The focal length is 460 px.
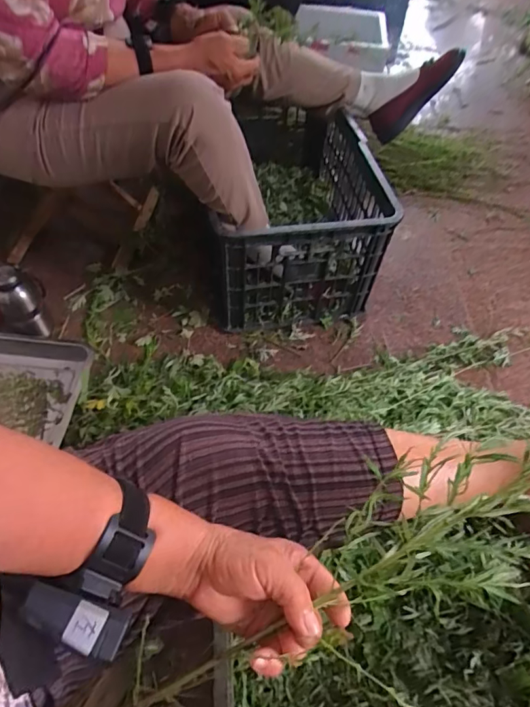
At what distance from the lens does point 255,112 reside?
1.02 m

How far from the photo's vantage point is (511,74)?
1.63 m

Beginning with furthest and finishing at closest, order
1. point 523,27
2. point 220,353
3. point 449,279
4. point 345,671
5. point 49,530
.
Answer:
point 523,27 > point 449,279 > point 220,353 > point 345,671 > point 49,530

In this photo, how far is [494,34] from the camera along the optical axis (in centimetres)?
206.7

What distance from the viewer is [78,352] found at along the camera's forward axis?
899 mm

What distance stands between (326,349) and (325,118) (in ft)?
1.70

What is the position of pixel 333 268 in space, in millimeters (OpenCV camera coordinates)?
(130, -161, 877)

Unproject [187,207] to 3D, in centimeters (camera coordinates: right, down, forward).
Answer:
(-20.2, -38.1, 120.2)

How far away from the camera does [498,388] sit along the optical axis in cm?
93.8

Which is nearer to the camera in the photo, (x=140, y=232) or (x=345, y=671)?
(x=345, y=671)

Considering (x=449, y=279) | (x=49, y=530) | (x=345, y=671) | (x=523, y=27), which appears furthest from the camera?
(x=523, y=27)

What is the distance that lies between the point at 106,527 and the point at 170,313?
0.72 meters

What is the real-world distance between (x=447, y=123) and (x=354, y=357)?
0.97 m

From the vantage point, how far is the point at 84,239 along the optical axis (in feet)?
4.03

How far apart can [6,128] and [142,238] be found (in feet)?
1.35

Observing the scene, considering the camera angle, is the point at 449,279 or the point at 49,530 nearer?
the point at 49,530

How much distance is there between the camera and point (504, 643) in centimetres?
58.6

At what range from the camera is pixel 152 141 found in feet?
2.14

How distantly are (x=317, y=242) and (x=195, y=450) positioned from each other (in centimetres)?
51.9

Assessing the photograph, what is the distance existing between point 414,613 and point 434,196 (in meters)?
1.04

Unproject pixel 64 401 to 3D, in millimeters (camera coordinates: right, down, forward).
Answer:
(-372, 89, 858)

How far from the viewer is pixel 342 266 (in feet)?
2.88

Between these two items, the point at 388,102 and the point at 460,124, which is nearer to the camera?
the point at 388,102
